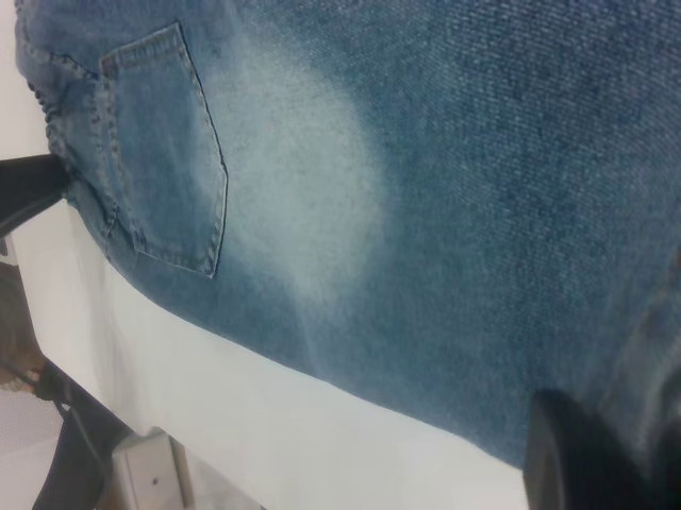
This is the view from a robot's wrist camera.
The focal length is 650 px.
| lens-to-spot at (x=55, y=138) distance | 43.5 cm |
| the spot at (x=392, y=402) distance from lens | 20.4 cm |
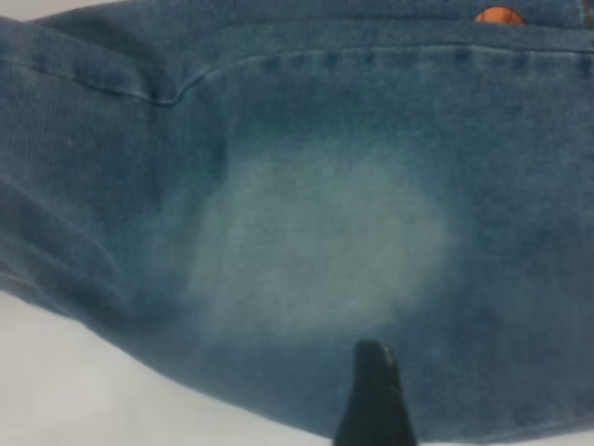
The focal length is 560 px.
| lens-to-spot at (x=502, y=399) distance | 24.4 cm |
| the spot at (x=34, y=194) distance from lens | 28.6 cm |
